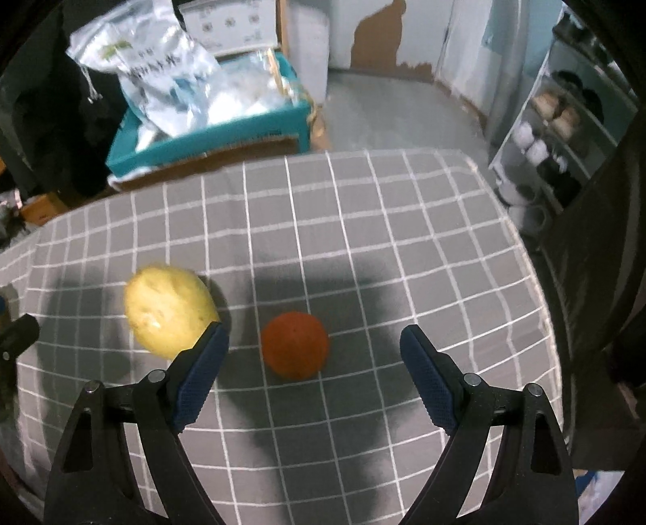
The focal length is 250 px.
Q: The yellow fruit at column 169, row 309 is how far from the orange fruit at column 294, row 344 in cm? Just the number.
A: 7.9
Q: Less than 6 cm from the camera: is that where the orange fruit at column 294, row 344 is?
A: No
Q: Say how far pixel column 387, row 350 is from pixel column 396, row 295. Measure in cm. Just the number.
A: 4.4
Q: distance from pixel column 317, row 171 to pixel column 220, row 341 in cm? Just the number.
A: 17.7
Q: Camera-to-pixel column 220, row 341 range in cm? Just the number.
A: 10.0
